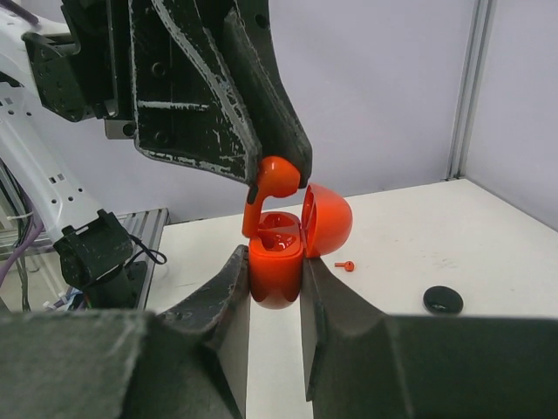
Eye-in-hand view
Question: Which is nearest the camera out of the surface at <355, 140> and the surface at <234, 65>?
Answer: surface at <234, 65>

Question: Who's farther from the camera here, the surface at <345, 250> or the surface at <282, 271>?
Answer: surface at <345, 250>

Question: In this image, is the surface at <135, 198> over 2000 mm away from the camera? Write 1 for yes and 0 for no.
Answer: 0

Question: Quick check: how far is the surface at <355, 199> from the surface at <17, 48>, in mm? No need to be exact. Just the number.
Answer: 617

Question: Which sits in front relative to the camera, the surface at <355, 199> or the surface at <17, 48>?
Answer: surface at <17, 48>

